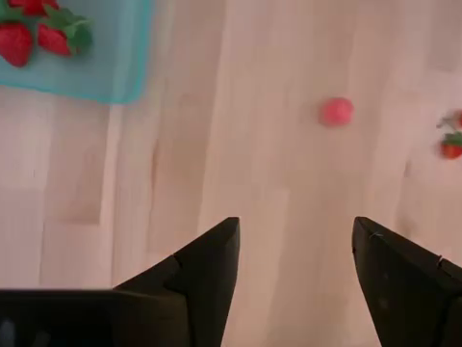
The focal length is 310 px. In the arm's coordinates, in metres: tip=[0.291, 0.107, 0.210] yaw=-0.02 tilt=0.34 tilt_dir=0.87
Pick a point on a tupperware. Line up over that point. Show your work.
Tupperware: at (103, 72)
Spot straight below the gripper: (233, 178)
Gap right in the picture ~ -0.120 m
Gap up in the picture ~ 0.101 m
Picture right, in the arm's axes = (cos(yaw), sin(yaw)) = (cos(-0.02), sin(-0.02)) = (1.000, -0.020)
Picture up, in the arm's axes = (-sin(yaw), cos(yaw)) = (0.020, 1.000)
Move = gap right * picture right + gap up * picture up = -0.120 * (1.000, -0.020) + 0.101 * (0.020, 1.000) = (-0.118, 0.103) m
New position = tip + move = (0.291, 0.107) + (-0.118, 0.103) = (0.173, 0.210) m
Length of the move = sqrt((-0.118)**2 + 0.103**2) = 0.157 m
Lined up already (within 0.02 m)? 0.157 >= 0.02, so no
